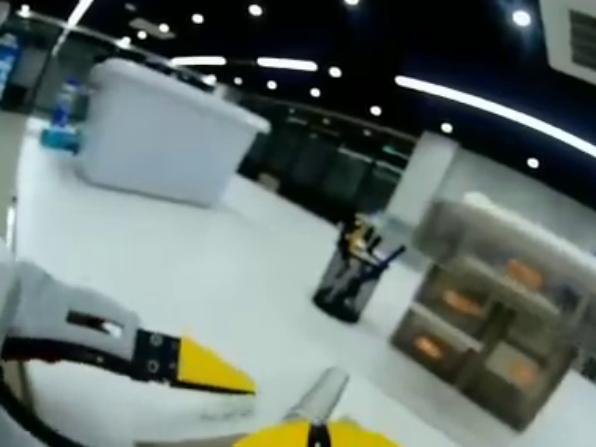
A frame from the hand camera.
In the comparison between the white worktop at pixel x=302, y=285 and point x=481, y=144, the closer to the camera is the white worktop at pixel x=302, y=285.
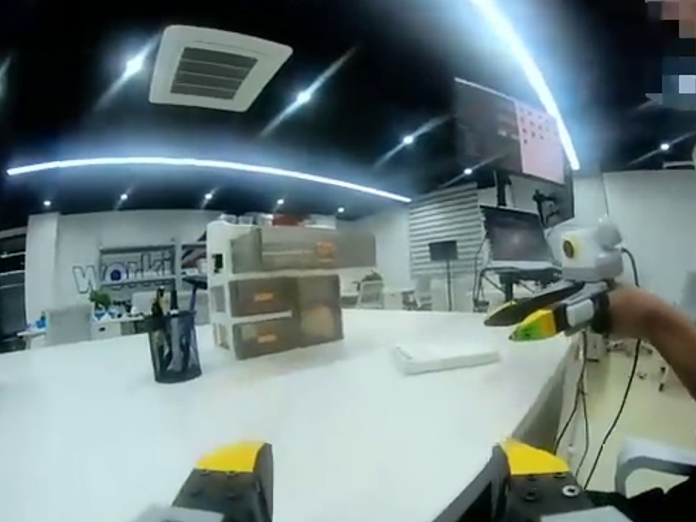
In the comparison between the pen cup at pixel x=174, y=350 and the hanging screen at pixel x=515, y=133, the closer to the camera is the pen cup.
